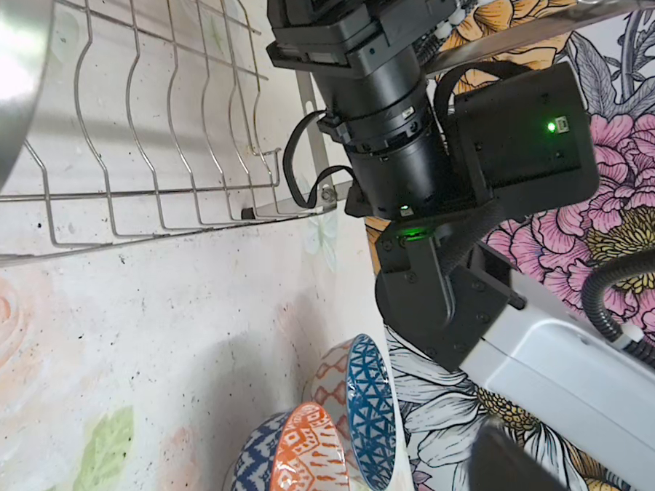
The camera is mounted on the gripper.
Guess how far pixel (508, 454) is from the lens.
(A) 378 millimetres
(B) 241 millimetres
(C) 99 millimetres
(D) 154 millimetres
C
In this picture, how far from the camera is pixel (2, 105)?
(A) 145 millimetres
(B) 504 millimetres
(C) 270 millimetres
(D) 78 millimetres
D
At what distance from the camera does pixel (336, 21) appear?
(A) 225 millimetres
(B) 356 millimetres
A
